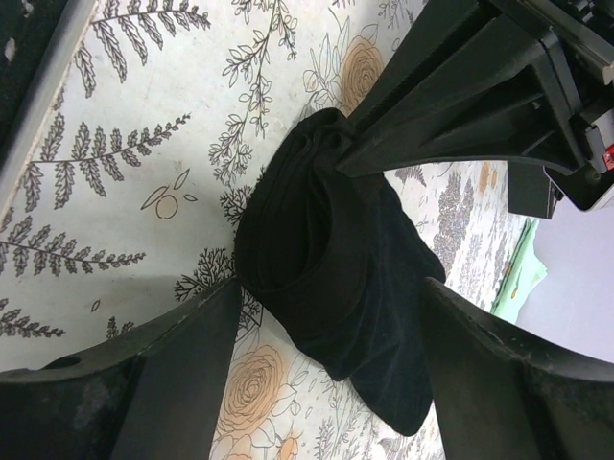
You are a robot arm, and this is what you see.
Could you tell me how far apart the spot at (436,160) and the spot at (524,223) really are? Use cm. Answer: 50.7 cm.
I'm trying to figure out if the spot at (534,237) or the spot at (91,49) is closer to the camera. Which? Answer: The spot at (91,49).
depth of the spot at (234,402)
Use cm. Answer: 16.7 cm.
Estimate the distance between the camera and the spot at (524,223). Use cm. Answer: 60.4 cm.
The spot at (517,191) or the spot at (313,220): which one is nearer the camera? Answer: The spot at (313,220).
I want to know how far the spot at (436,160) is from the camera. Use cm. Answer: 17.6 cm.
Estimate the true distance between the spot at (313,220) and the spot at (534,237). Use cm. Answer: 58.9 cm.
